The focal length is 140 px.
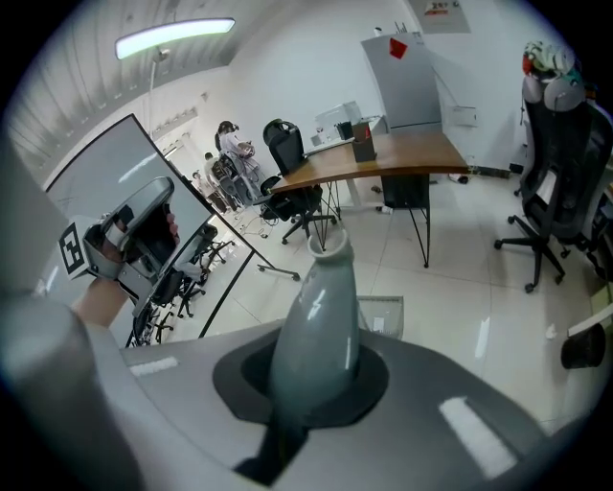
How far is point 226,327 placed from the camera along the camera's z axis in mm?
1242

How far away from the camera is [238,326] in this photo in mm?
1191

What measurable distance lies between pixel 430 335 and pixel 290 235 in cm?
161.3

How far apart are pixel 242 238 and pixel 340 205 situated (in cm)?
118.3

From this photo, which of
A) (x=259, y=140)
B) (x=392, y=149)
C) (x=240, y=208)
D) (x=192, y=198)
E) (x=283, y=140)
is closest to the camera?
(x=392, y=149)

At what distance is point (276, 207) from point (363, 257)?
861 mm

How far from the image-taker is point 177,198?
67.8 cm

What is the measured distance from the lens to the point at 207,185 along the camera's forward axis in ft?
11.387

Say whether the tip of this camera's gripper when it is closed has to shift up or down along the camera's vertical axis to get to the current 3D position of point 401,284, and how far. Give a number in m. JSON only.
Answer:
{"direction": "down", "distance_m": 0.208}

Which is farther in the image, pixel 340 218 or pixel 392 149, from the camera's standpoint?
pixel 340 218

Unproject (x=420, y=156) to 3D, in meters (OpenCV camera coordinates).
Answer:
(0.436, -0.346, 0.425)

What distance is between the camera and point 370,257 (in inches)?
43.41

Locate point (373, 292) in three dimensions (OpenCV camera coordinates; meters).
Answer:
(0.447, 0.319, 0.920)

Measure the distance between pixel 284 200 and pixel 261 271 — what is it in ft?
2.643

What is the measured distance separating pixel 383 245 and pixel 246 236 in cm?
203.0

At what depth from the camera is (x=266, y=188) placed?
1.355 m

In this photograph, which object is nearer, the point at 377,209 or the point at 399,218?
the point at 399,218

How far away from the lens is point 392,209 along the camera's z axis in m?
1.296

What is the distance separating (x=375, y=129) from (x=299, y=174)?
83.2 cm

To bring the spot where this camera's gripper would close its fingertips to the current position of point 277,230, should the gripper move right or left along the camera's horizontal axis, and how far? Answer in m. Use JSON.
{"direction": "left", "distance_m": 0.423}

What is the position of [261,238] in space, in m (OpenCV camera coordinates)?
(-0.669, -0.107, 2.036)

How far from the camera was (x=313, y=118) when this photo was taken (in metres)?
1.701

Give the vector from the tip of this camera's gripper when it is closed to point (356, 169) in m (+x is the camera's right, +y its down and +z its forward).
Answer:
(0.214, -0.379, 0.449)

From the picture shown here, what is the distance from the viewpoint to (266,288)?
1364 millimetres

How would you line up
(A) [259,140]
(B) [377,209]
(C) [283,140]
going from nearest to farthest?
(C) [283,140], (B) [377,209], (A) [259,140]

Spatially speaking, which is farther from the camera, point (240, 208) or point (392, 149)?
point (240, 208)

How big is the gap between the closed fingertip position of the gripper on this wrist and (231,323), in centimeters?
155.9
